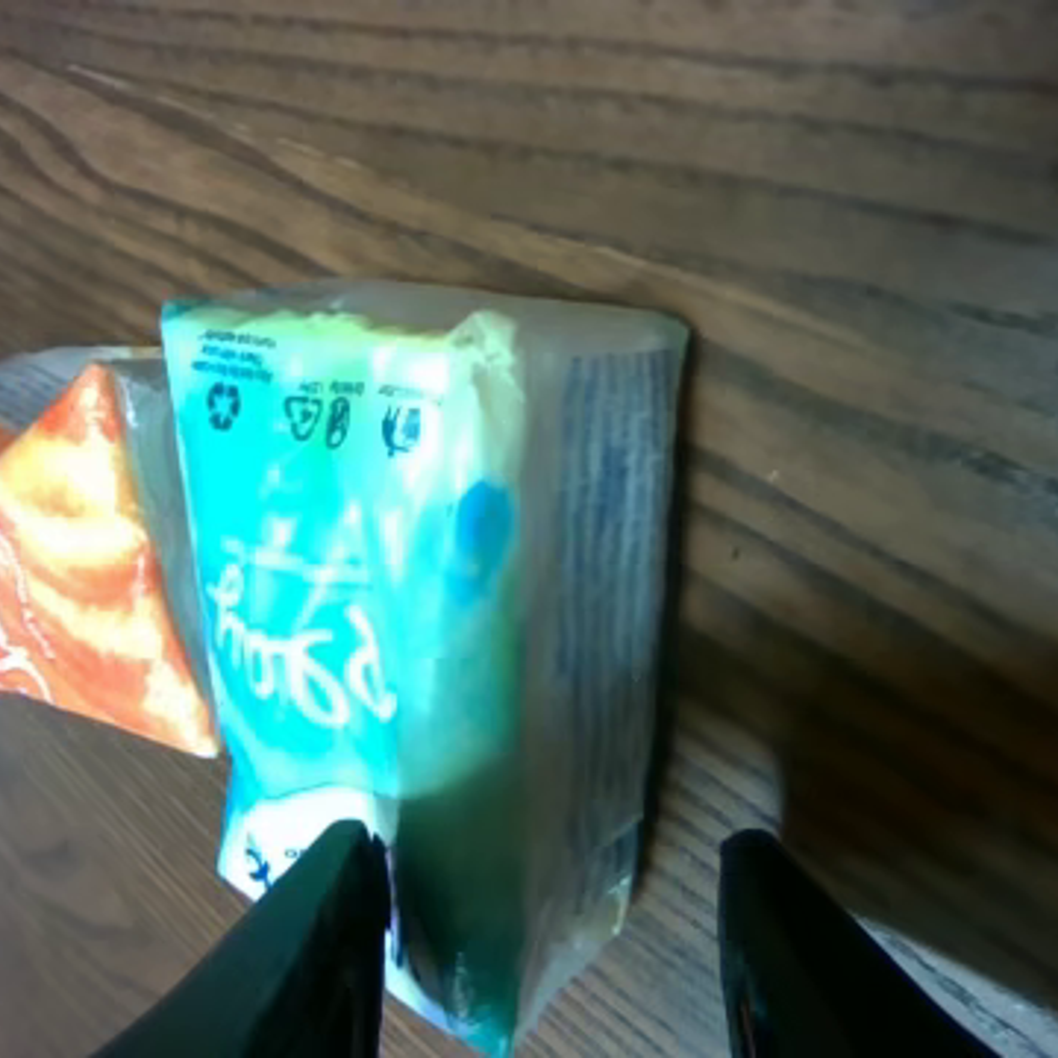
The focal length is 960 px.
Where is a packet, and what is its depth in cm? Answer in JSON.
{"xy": [424, 427], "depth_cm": 7.7}
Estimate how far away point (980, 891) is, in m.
0.089
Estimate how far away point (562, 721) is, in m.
0.090
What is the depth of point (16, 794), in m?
0.227
